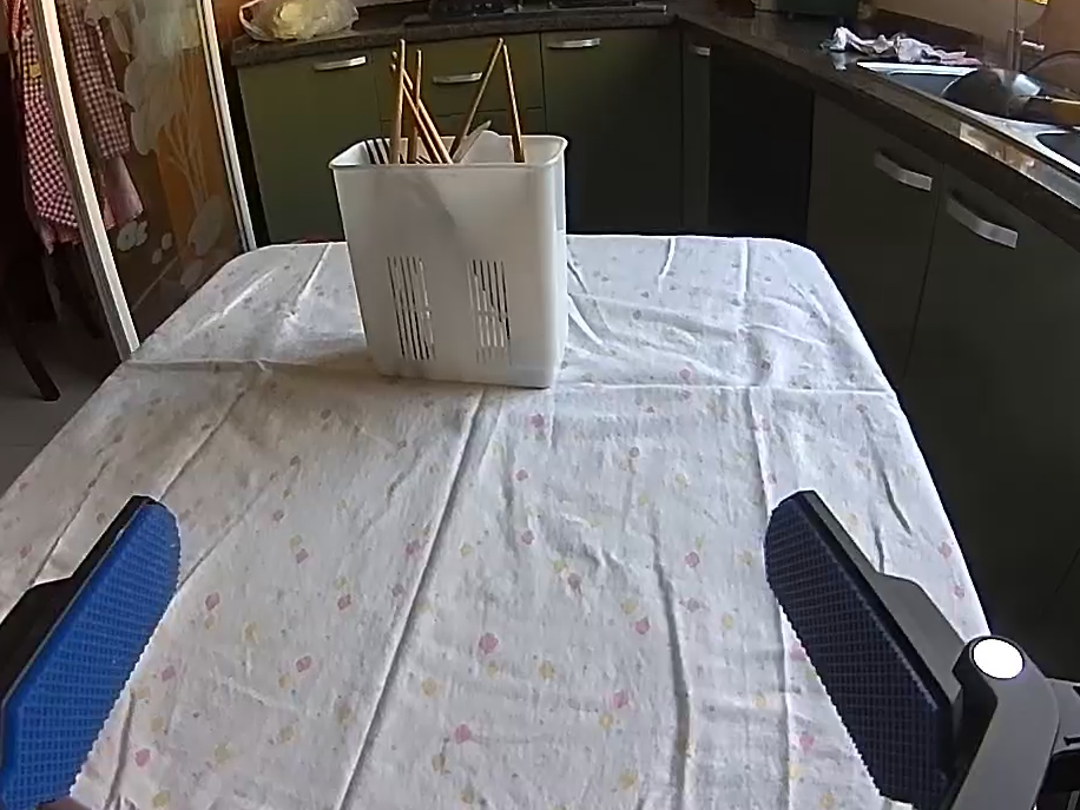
**From this vantage point, how far off is the white flowered cloth at [472, 682]? Reply in plain English.**
It's roughly 0.292 metres from the lens.

**I'm about to grab the white utensil basket at [459, 250]. How wide is it? Reply in plain English.**
I'd say 0.141 metres.

**Guess how far the white utensil basket at [459, 250] is from the lens. Reply in plain English.**
0.452 metres, roughly.

